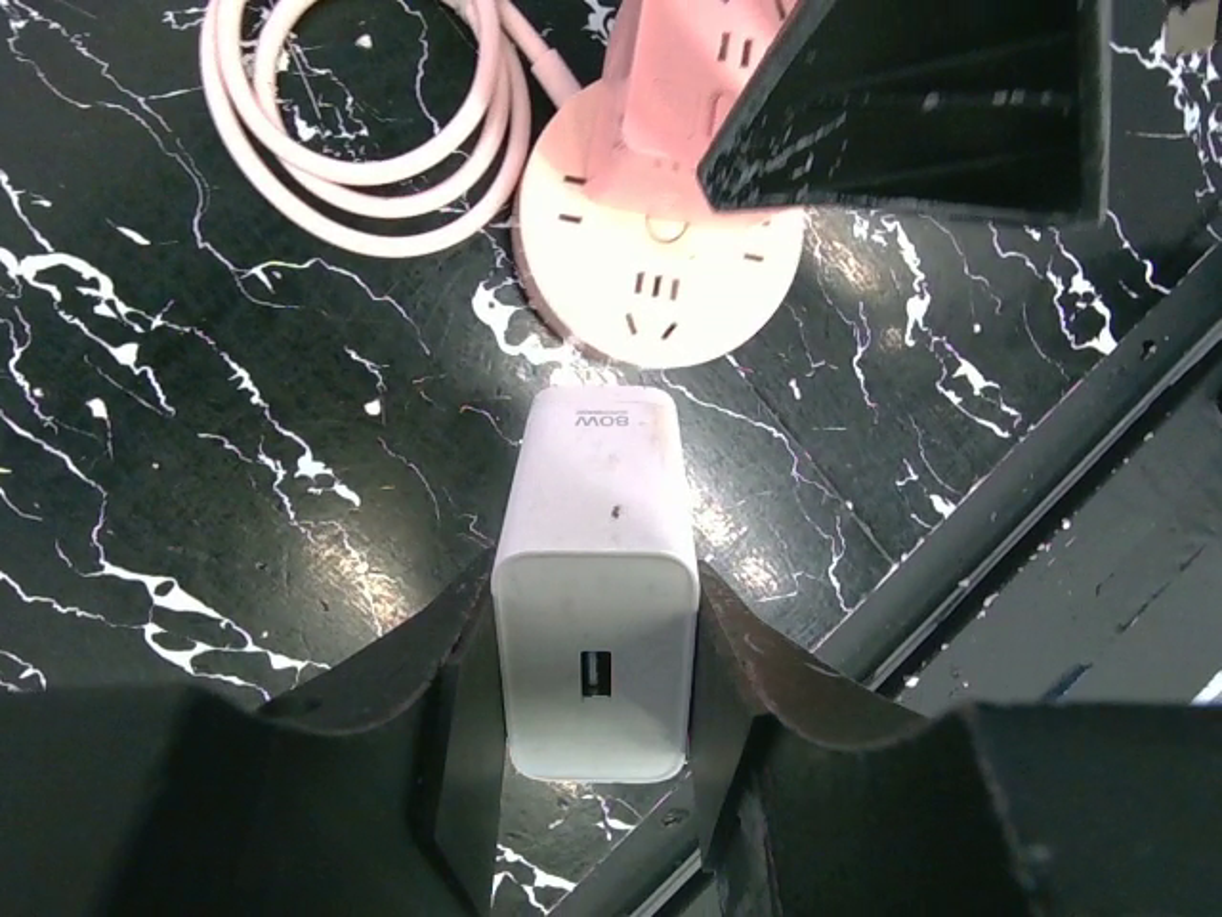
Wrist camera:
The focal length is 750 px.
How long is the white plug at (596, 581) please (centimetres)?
7.0 cm, roughly.

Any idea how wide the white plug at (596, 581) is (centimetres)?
About 3.0 cm.

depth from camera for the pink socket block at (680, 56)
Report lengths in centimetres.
Looks like 19.0 cm.

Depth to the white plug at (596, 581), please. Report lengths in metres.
0.107 m.

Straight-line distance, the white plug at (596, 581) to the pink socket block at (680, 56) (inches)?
They're about 5.9 in apart.

